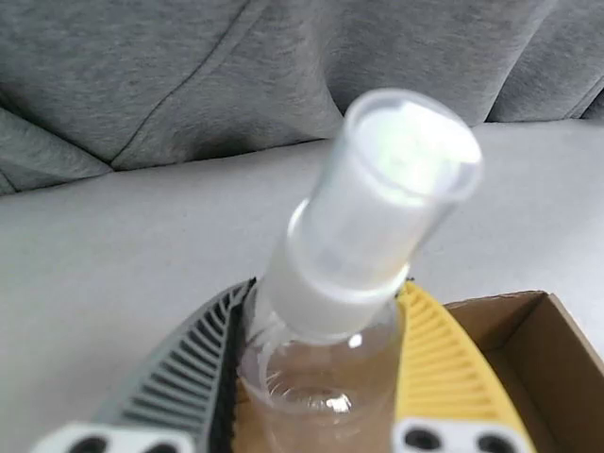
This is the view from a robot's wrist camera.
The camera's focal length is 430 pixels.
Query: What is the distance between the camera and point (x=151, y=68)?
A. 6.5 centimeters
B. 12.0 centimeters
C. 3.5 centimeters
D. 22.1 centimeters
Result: D
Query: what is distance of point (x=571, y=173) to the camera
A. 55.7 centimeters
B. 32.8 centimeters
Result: B
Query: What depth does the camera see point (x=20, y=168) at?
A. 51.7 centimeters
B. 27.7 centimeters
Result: B
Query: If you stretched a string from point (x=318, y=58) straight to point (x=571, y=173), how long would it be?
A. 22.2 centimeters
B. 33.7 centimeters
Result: A
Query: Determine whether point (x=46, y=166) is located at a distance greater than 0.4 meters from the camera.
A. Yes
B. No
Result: B
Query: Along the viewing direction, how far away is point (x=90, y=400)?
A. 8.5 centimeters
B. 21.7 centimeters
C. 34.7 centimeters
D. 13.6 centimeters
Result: B
